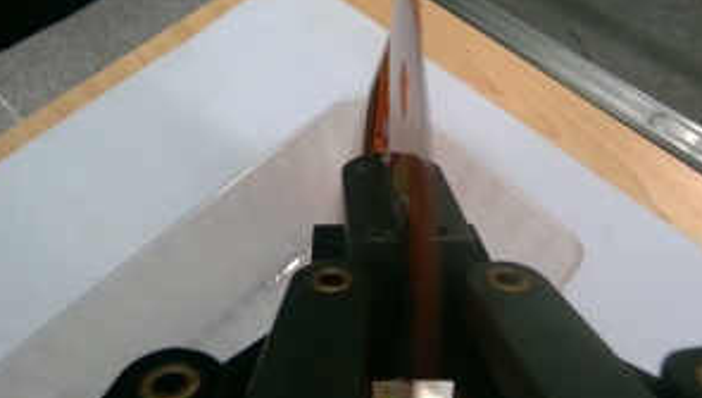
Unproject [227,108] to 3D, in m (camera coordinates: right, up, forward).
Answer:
(-0.087, 0.064, 0.360)

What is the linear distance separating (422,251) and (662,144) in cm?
119.6

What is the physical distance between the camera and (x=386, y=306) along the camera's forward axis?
0.268 ft

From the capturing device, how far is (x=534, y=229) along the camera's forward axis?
8.99 inches

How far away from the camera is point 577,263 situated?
0.219 meters

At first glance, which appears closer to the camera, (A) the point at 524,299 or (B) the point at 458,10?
(A) the point at 524,299

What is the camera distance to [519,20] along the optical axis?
125.0 cm

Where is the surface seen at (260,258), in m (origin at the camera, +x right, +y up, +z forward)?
(-0.049, -0.032, 0.283)

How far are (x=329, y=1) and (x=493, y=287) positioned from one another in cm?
37.8

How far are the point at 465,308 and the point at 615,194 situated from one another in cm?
28.6

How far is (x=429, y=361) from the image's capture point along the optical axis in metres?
0.077

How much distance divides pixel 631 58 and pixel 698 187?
99.9cm

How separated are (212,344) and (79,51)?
1195 millimetres

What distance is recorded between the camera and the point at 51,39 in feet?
4.086

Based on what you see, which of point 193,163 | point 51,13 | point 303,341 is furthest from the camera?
point 51,13

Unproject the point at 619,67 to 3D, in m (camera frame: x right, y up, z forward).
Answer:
(0.618, 0.302, 1.179)

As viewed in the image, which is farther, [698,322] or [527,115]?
[527,115]

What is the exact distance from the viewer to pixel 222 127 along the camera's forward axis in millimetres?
352

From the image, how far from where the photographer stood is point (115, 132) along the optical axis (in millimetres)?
352

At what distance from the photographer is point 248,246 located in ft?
0.870

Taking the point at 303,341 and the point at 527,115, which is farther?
the point at 527,115

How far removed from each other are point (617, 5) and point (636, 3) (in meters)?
0.051

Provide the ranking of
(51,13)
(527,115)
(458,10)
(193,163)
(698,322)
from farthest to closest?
(458,10) → (51,13) → (527,115) → (193,163) → (698,322)
